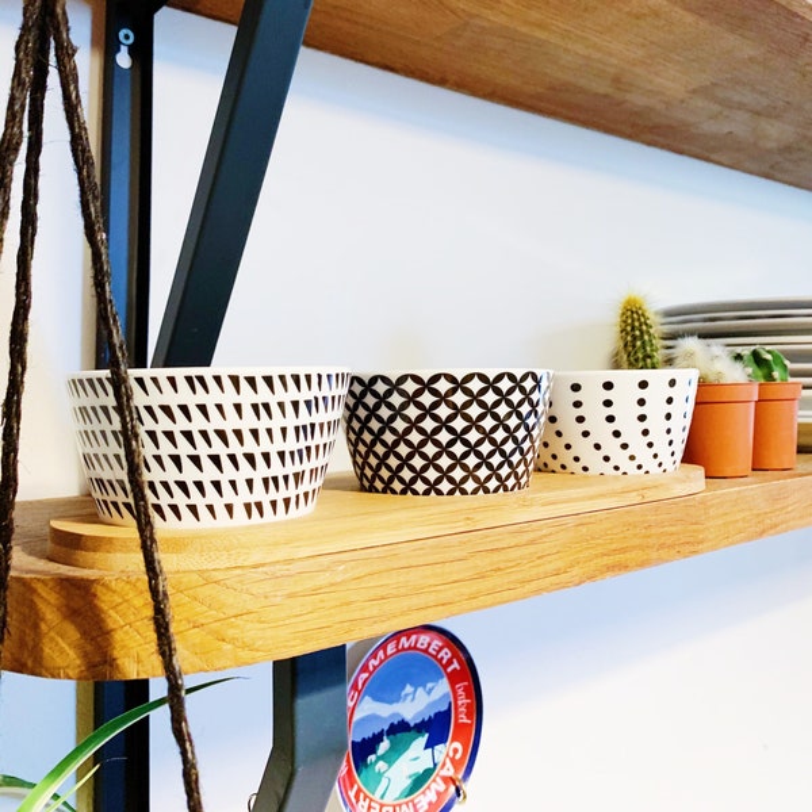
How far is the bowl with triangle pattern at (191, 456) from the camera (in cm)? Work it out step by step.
Opposite edges: (74, 430), (339, 430)
True span ≈ 10.8 cm
Apparent span = 339 − 74 = 265 px
Focal length ≈ 790 px
Distance = focal length × true span / apparent span = 790 × 10.8 / 265 = 32.2 cm
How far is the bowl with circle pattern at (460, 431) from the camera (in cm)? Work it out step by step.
Opposite edges: (344, 433), (544, 429)
True span ≈ 10.4 cm
Apparent span = √((544 − 344)² + (433 − 429)²) = 200 px
Distance = focal length × true span / apparent span = 790 × 10.4 / 200 = 41.1 cm
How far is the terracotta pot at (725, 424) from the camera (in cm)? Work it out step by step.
Opposite edges: (720, 383), (720, 478)
True span ≈ 7.1 cm
Apparent span = 478 − 383 = 95 px
Distance = focal length × true span / apparent span = 790 × 7.1 / 95 = 59.0 cm
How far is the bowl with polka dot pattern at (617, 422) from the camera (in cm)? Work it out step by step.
Opposite edges: (545, 422), (691, 422)
True span ≈ 9.2 cm
Apparent span = 691 − 545 = 146 px
Distance = focal length × true span / apparent span = 790 × 9.2 / 146 = 49.8 cm
